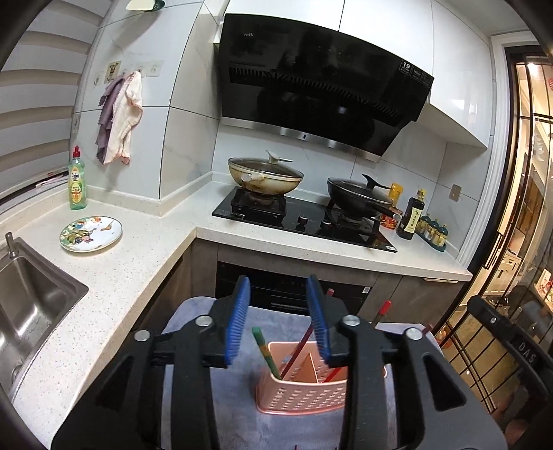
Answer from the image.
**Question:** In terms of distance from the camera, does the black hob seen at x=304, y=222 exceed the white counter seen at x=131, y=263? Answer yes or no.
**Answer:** yes

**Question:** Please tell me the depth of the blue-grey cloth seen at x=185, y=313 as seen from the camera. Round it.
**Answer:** 41 cm

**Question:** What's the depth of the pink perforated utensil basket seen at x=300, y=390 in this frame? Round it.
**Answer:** 20 cm

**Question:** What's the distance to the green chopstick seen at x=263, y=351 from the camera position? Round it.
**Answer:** 18 cm

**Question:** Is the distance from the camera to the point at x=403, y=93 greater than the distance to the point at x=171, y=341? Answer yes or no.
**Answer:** yes

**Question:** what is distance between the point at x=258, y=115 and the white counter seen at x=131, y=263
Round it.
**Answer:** 88 cm

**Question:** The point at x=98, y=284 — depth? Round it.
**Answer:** 30 cm

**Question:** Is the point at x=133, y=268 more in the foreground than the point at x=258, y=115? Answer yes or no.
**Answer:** yes

